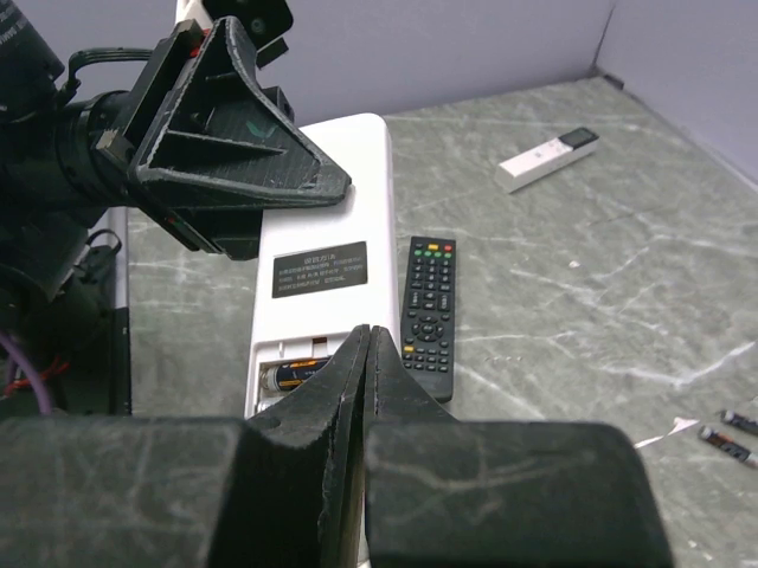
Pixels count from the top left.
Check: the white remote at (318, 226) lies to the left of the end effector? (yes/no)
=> Yes
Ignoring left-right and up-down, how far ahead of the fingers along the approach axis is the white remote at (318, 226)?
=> It's 48 mm.
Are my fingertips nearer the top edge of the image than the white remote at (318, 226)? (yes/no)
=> No.
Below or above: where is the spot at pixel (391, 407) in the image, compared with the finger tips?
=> In the image, the spot at pixel (391, 407) is below the finger tips.
